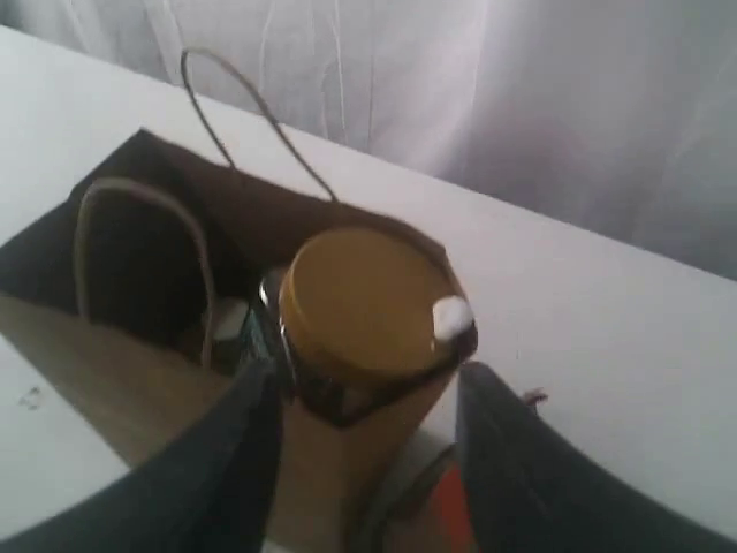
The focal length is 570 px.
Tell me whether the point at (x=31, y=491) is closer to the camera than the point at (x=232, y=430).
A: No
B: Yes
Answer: A: No
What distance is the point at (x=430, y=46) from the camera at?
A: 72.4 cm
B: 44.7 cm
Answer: A: 72.4 cm
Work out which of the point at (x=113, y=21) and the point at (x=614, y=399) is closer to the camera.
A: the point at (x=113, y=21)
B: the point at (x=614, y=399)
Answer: B: the point at (x=614, y=399)
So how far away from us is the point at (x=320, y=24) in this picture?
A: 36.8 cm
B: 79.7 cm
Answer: B: 79.7 cm
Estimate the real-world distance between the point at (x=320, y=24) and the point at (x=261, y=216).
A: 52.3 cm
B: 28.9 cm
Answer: A: 52.3 cm
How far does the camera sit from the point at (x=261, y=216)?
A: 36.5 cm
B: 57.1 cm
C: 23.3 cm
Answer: A: 36.5 cm
